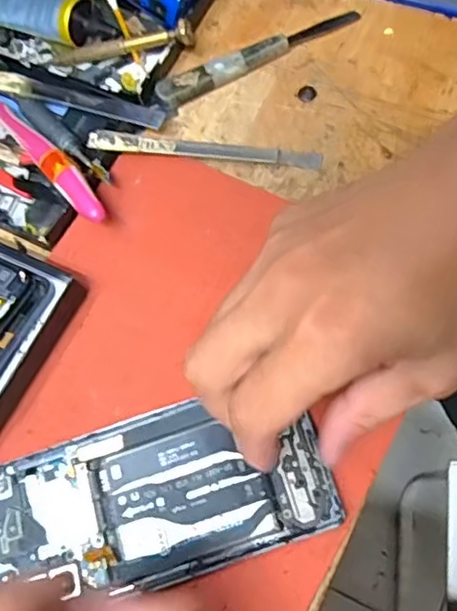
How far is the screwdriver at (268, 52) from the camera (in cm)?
36.7
